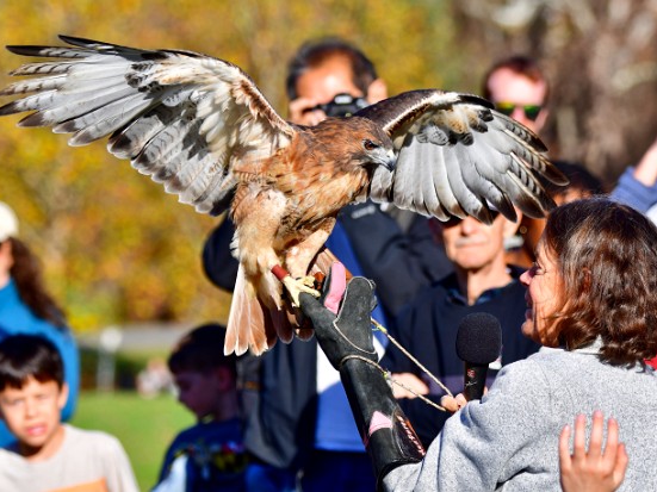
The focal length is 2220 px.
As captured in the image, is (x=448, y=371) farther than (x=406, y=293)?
No

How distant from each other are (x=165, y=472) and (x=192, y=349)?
96 centimetres

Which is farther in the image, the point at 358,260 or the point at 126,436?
the point at 126,436

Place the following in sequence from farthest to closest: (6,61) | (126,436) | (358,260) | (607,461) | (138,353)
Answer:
(138,353) > (6,61) > (126,436) > (358,260) > (607,461)

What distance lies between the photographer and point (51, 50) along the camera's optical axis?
8389mm

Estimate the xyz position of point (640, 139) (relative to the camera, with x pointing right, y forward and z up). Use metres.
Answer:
(7.10, 50.30, 2.41)

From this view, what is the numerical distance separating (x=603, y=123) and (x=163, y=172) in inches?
1498

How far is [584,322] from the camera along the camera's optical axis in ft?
18.3

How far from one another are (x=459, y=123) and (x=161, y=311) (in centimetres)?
5242

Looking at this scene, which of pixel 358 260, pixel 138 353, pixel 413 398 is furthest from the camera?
pixel 138 353

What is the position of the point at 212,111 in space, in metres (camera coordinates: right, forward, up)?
(-0.49, 9.43, 0.57)

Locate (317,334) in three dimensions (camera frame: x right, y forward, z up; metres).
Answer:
(-0.03, 6.37, -0.25)

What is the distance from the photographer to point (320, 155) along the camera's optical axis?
960 cm

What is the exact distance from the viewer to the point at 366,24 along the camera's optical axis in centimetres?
4725

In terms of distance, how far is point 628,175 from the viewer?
32.5 ft

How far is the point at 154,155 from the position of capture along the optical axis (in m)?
9.65

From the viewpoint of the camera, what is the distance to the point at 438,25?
5411 centimetres

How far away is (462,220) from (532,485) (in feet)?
14.3

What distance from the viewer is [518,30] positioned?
56349 millimetres

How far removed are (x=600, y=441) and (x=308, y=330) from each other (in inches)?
130

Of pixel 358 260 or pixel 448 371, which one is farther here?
pixel 358 260

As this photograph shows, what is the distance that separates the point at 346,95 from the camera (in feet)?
36.7

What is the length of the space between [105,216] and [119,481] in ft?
122
